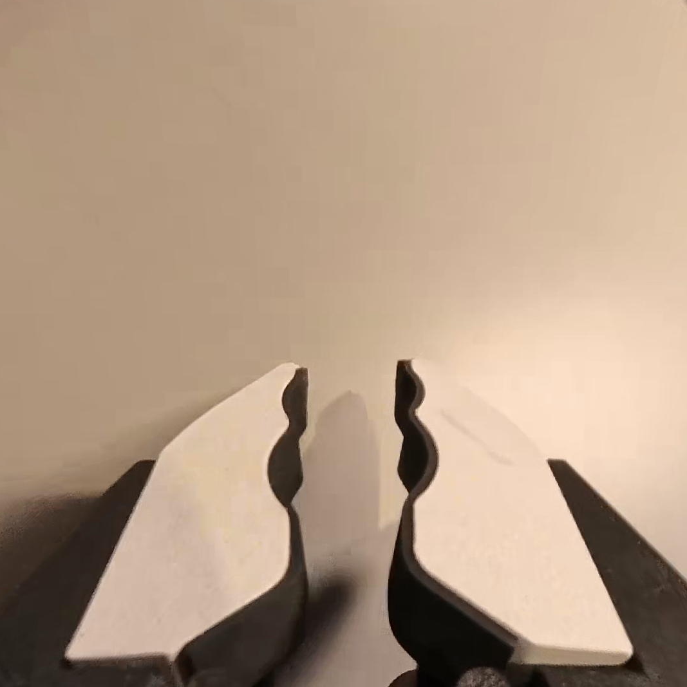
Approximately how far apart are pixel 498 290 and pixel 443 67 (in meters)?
0.111

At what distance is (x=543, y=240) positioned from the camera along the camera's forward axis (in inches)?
8.85

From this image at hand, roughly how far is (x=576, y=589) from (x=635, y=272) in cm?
20.4

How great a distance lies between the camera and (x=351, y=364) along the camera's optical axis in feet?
0.586

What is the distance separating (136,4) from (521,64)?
17.1cm

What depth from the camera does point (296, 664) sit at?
0.447 ft

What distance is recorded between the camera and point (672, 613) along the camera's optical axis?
0.205ft

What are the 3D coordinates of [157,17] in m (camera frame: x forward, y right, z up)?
(0.216, -0.070, 0.122)

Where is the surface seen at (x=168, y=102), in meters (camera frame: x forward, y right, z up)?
(0.202, -0.062, 0.085)

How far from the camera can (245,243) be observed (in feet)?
0.613

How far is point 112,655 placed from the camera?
0.060 metres

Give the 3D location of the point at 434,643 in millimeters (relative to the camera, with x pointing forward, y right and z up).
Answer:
(66, 13, -41)

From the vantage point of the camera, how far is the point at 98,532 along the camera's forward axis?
0.078 m

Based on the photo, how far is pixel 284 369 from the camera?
123mm

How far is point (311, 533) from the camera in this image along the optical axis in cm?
15.2
